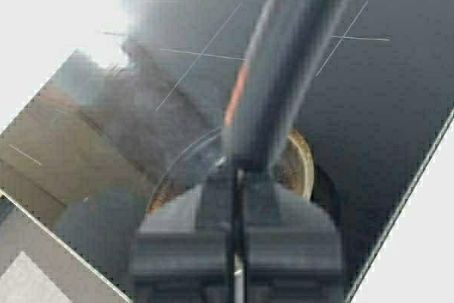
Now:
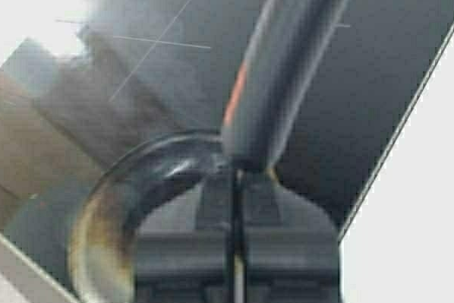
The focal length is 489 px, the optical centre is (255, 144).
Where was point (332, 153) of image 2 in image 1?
[374, 158]
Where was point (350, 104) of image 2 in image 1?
[391, 111]
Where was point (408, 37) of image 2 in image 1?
[449, 46]
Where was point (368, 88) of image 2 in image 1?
[409, 96]
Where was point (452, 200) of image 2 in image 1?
out of view
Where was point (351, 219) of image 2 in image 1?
[394, 219]
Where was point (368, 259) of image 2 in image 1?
[411, 261]
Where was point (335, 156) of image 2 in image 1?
[378, 162]
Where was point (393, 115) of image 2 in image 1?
[435, 122]
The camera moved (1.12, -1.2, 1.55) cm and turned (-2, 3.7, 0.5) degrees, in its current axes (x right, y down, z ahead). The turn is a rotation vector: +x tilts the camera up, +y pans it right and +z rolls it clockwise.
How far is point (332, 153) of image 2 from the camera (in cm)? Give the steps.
Match in image 1: (374, 158)
Lens distortion: small
Corrected for the turn = (374, 158) rotated by (2, -3.7, -0.5) degrees = (341, 140)
Parallax in y = 140 - 153 = -13 px
Pixels from centre = 140 - 144 = -4 px
Depth = (focal length * move down - pixels from centre * move ahead) / parallax = (489 * (-1.2) - (-4) * 1.55) / (-13) = (-586.8 - (-6.2)) / (-13) = -580.6 / (-13) = 44.7 cm
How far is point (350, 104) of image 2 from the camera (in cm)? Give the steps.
Match in image 1: (391, 111)
Lens distortion: small
Corrected for the turn = (391, 111) rotated by (2, -3.7, -0.5) degrees = (358, 93)
Parallax in y = 93 - 104 = -11 px
Pixels from centre = 93 - 144 = -51 px
Depth = (focal length * move down - pixels from centre * move ahead) / parallax = (489 * (-1.2) - (-51) * 1.55) / (-11) = (-586.8 - (-79.05)) / (-11) = -507.75 / (-11) = 46.2 cm
